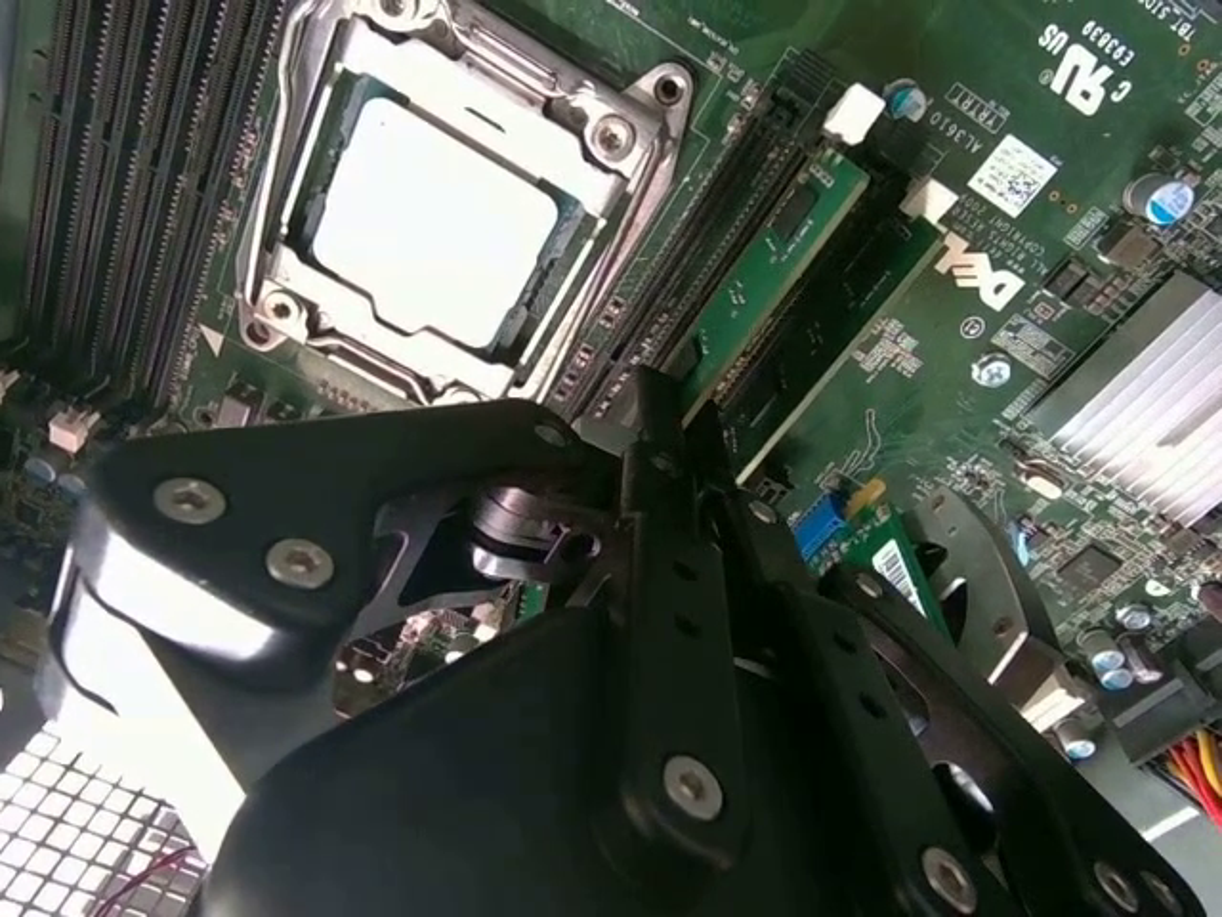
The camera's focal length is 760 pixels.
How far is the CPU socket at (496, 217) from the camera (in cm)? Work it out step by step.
Actual size ≈ 7.7 cm
Edges: (270, 151), (628, 256)
Apparent size = √((628 - 270)² + (256 - 151)²) = 373 px
Depth = focal length · actual size / apparent size = 760 · 7.7 / 373 = 15.7 cm
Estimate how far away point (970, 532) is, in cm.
14.7
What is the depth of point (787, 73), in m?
0.142
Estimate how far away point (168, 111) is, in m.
0.154
